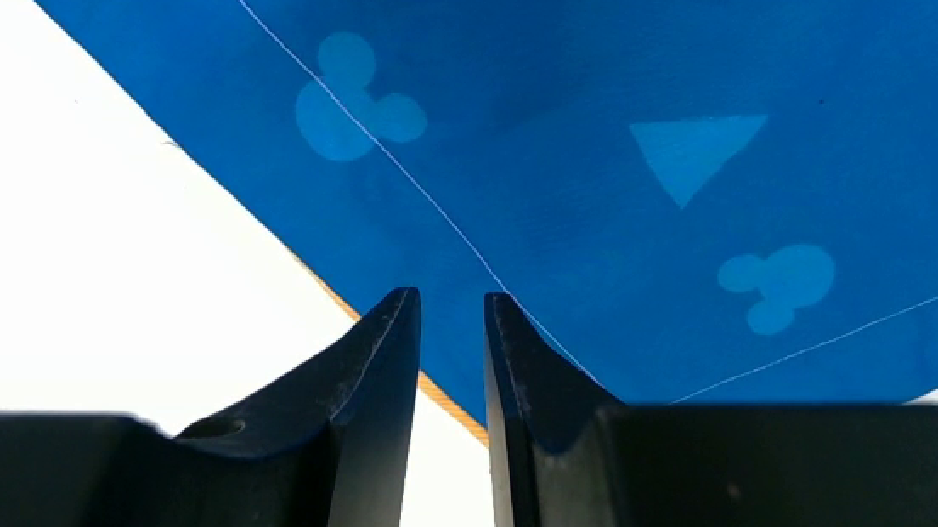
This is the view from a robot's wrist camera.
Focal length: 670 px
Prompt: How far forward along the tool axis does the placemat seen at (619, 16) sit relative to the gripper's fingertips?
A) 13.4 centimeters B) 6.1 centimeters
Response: B

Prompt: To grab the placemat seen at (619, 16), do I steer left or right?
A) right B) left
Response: A

